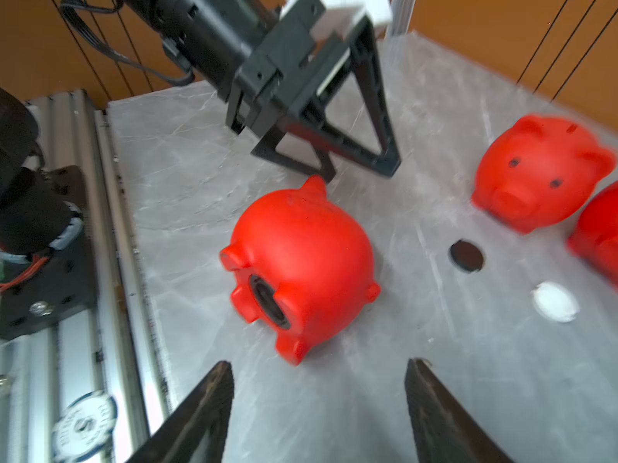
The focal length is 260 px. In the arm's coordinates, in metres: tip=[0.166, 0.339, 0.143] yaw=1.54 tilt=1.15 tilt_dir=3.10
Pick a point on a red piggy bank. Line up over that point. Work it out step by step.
Red piggy bank: pixel (545, 163)
Going straight down, the gripper lands at: (318, 415)
Error right in the image ≈ 0.207 m
Error up in the image ≈ 0.173 m
Image right, in the arm's axes = (cos(yaw), sin(yaw)) = (cos(1.54), sin(1.54)) = (0.031, 1.000)
Image up, in the arm's axes = (-sin(yaw), cos(yaw)) = (-1.000, 0.031)
Move = error right × image right + error up × image up = 0.207 × (0.031, 1.000) + 0.173 × (-1.000, 0.031) = (-0.167, 0.212) m
Goal = tip + move = (0.166, 0.339) + (-0.167, 0.212) = (-0.001, 0.551) m
Length of the move = √((-0.167)² + 0.212²) = 0.270 m
Lined up to begin with (within 0.02 m)? 0.270 ≥ 0.02, so no
